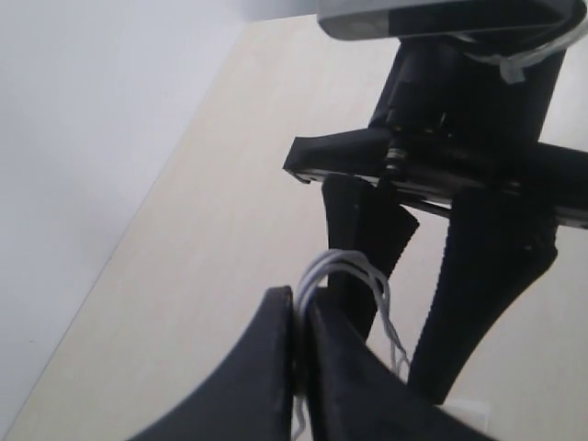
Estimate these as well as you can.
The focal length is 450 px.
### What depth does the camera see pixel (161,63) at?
Roughly 823mm.

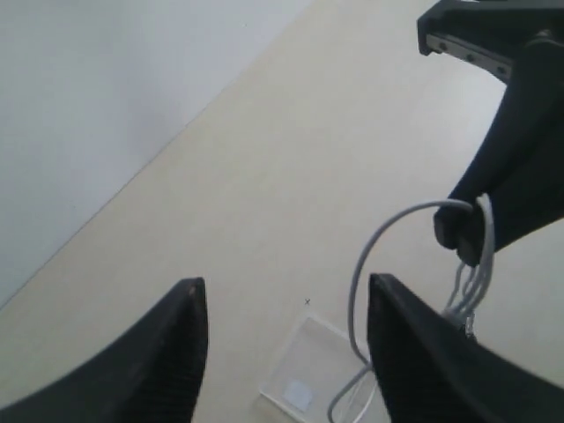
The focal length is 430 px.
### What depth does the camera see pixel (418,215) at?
Roughly 618mm.

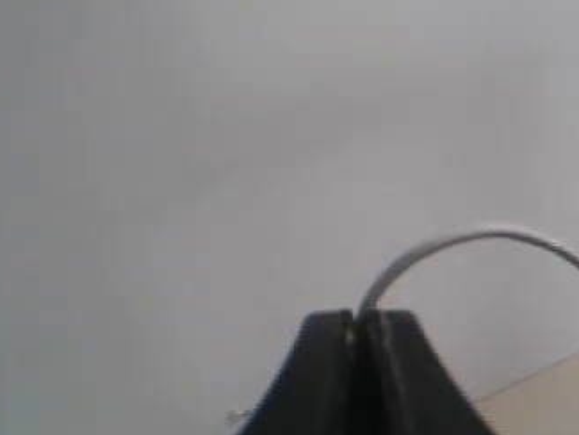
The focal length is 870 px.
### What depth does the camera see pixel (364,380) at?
Roughly 104mm.

